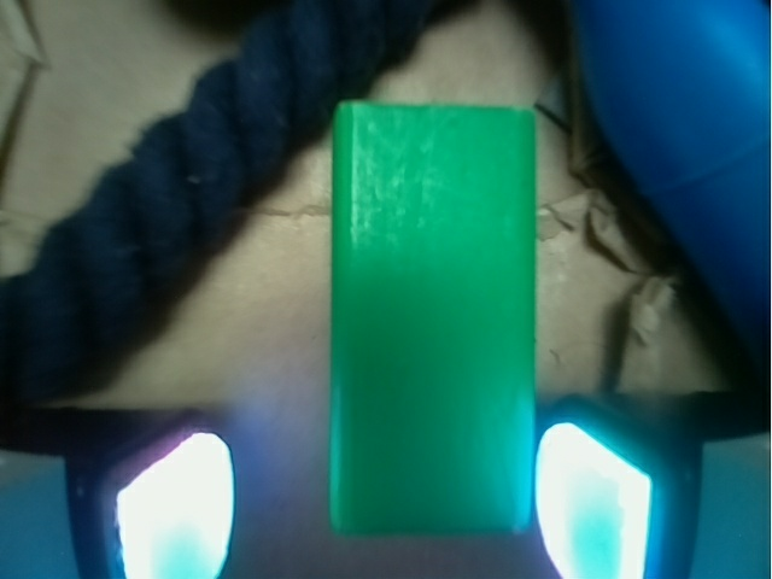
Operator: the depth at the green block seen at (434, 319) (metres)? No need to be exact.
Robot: 0.06m.
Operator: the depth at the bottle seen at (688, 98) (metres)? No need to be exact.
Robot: 0.05m.
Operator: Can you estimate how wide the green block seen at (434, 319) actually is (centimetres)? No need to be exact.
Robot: 3cm.
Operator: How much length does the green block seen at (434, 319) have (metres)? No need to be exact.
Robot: 0.06m.
